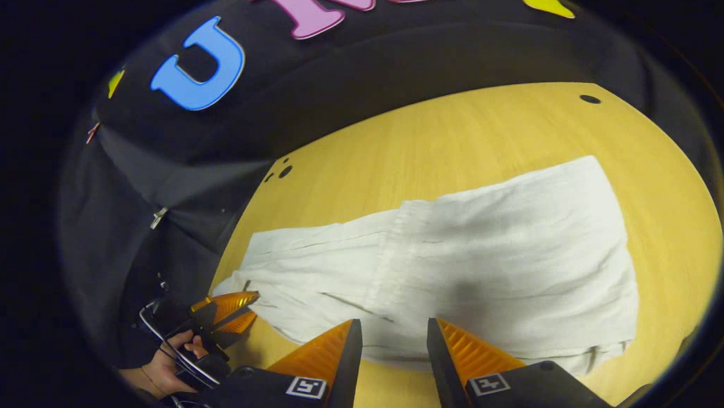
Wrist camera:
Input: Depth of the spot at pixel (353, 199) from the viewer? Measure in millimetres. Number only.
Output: 403
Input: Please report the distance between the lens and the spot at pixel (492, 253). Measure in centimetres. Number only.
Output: 18.1
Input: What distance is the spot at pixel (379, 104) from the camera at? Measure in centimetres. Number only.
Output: 55.9
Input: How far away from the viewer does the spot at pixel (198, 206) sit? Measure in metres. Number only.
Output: 0.786
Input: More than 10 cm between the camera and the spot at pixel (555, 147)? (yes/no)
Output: Yes
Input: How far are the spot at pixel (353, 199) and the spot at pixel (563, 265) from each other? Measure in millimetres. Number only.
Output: 339
